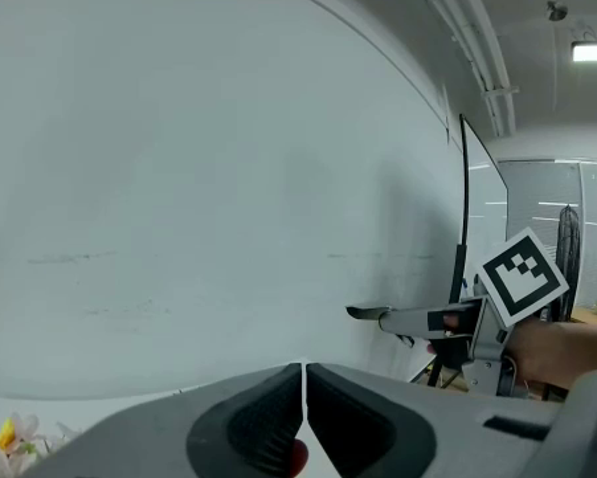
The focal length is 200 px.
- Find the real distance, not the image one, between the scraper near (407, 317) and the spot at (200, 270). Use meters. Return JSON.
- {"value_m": 0.431}
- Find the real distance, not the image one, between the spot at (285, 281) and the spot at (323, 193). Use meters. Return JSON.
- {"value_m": 0.303}
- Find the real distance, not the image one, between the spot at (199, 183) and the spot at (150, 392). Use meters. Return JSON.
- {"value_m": 0.535}
